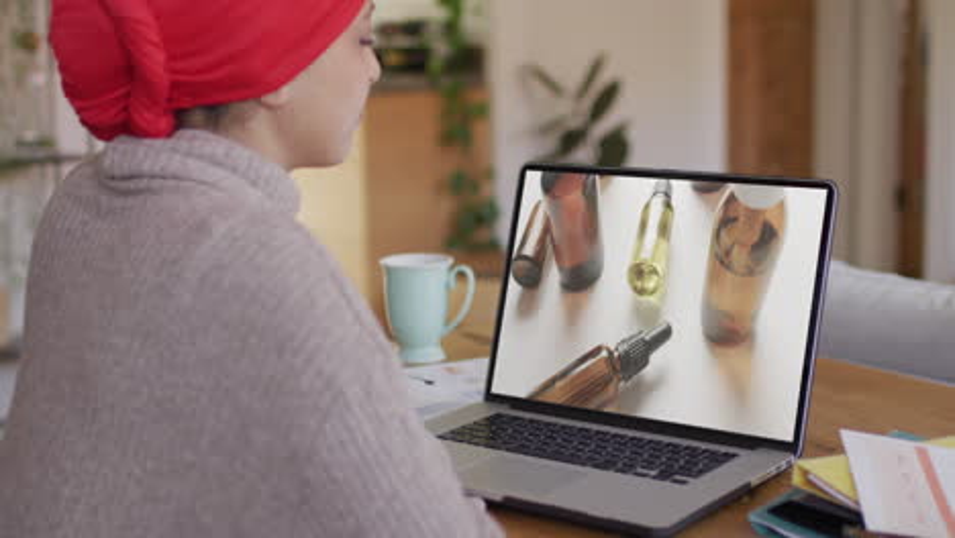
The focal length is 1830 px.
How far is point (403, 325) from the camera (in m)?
2.13
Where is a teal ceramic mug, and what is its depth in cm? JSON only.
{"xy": [423, 302], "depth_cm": 212.4}
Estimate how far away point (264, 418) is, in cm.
134.0
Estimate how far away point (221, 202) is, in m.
1.39
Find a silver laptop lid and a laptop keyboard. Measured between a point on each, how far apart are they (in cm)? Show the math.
Silver laptop lid: pixel (664, 300), depth: about 181.0 cm
Laptop keyboard: pixel (590, 447), depth: about 172.2 cm
Offset across the image: about 15.8 cm
Depth offset = 181.0 - 172.2 = 8.8 cm
Distance = sqrt(offset across the image^2 + depth offset^2) = sqrt(15.8^2 + 8.8^2) = 18.1 cm
